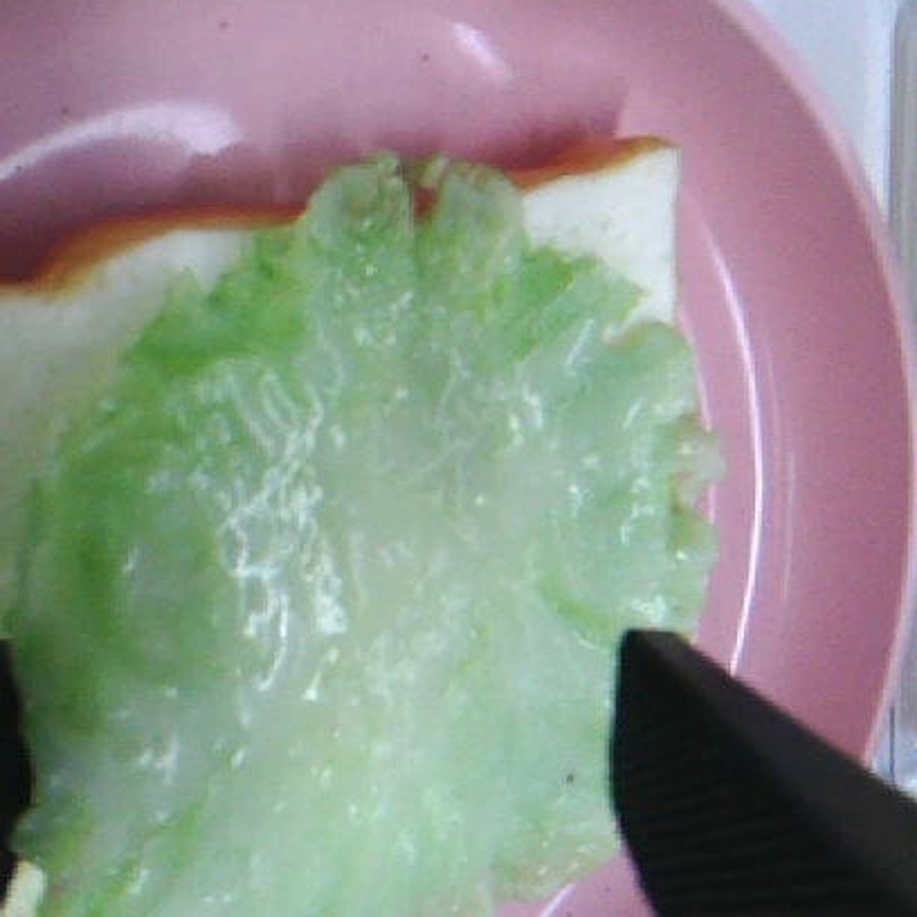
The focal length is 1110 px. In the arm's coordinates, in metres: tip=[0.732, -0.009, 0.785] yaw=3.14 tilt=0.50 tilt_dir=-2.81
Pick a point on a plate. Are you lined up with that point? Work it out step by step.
Plate: pixel (46, 84)
Spot straight below the gripper: (241, 646)
Error right in the image: about -0.017 m
Error up in the image: about 0.067 m
Image right, in the arm's axes = (cos(yaw), sin(yaw)) = (cos(3.14), sin(3.14)) = (-1.000, 0.002)
Image up, in the arm's axes = (-sin(yaw), cos(yaw)) = (-0.002, -1.000)
Move = error right * image right + error up * image up = -0.017 * (-1.000, 0.002) + 0.067 * (-0.002, -1.000) = (0.017, -0.067) m
Goal = tip + move = (0.732, -0.009) + (0.017, -0.067) = (0.749, -0.076) m
Length of the move = sqrt(0.017^2 + (-0.067)^2) = 0.069 m
Lined up (within 0.02 m)? 0.069 >= 0.02, so no
